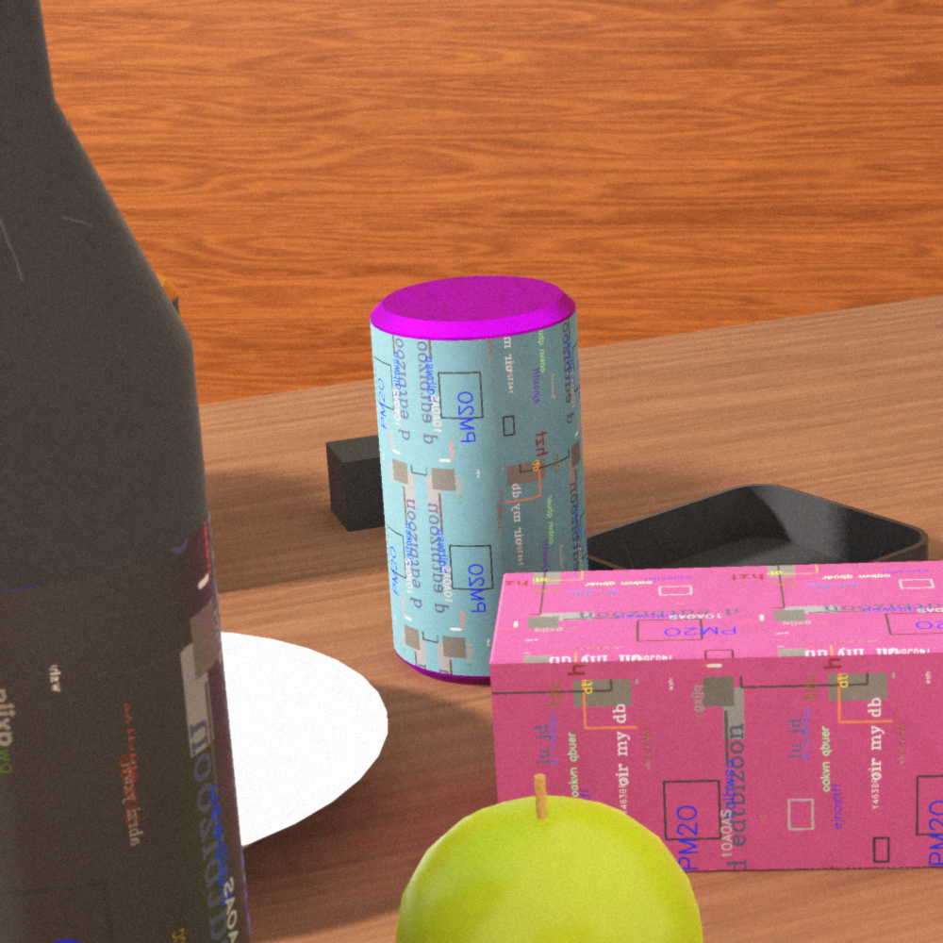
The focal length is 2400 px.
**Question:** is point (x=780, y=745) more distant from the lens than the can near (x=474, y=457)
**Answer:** No

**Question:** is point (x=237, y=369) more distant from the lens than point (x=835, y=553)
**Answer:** Yes

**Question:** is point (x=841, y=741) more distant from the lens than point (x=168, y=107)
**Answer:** No

